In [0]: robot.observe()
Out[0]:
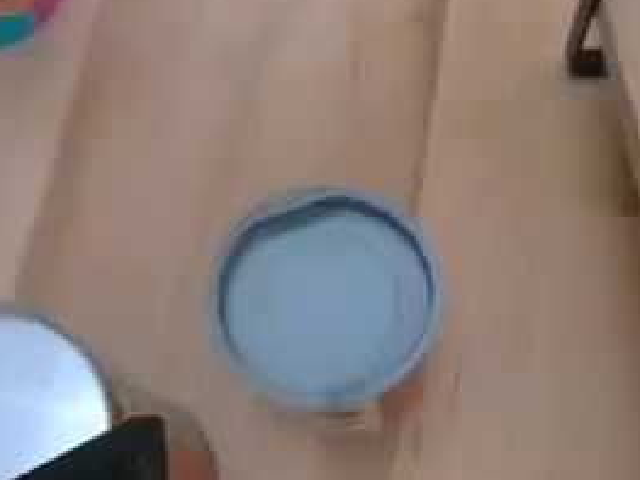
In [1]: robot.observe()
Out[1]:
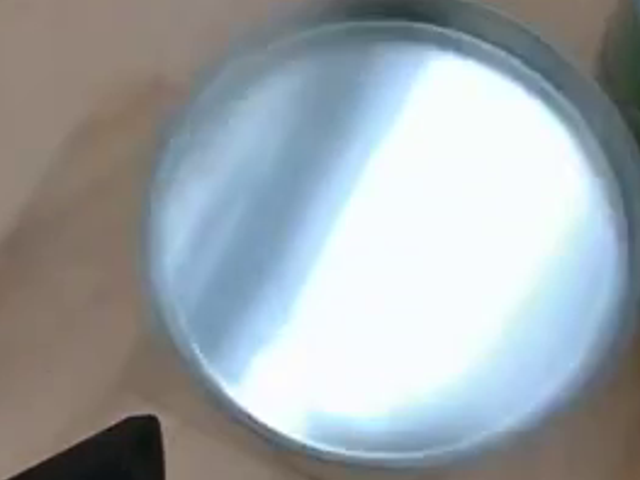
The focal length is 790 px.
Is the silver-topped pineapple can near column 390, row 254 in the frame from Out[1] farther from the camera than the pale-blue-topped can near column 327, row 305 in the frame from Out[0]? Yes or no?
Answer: No
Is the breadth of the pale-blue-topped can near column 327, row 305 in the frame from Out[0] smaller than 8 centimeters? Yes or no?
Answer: Yes
